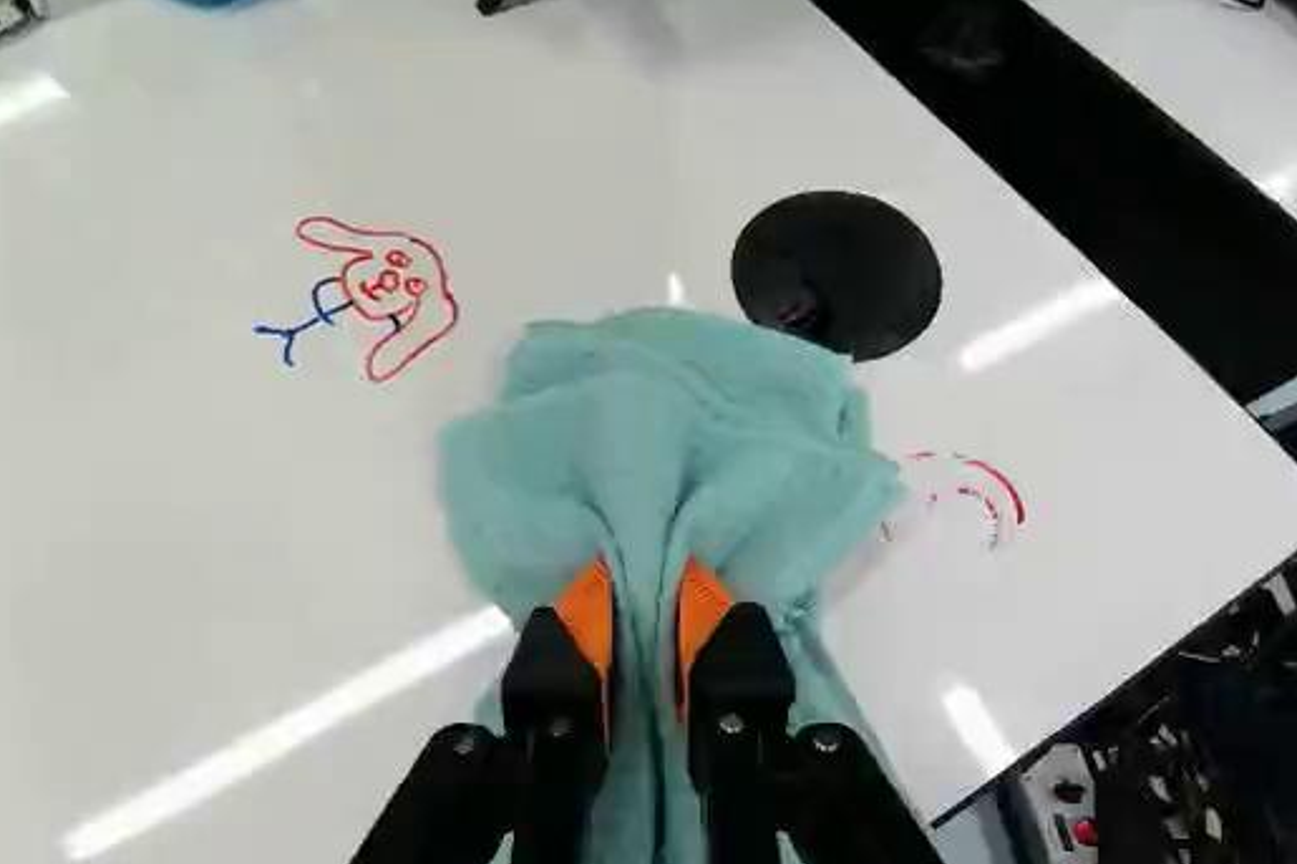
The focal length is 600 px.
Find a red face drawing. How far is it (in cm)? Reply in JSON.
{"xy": [386, 290], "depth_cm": 26.5}
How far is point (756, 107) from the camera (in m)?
0.296
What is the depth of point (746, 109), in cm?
29.6
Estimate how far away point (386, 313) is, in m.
0.262
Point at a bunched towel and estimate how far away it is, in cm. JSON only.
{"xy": [666, 424], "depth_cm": 19.9}
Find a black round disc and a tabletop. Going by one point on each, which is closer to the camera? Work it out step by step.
Black round disc: pixel (837, 273), depth ≈ 25.8 cm
Tabletop: pixel (137, 565), depth ≈ 22.5 cm
Comparison: 22.5 < 25.8
Closer: tabletop
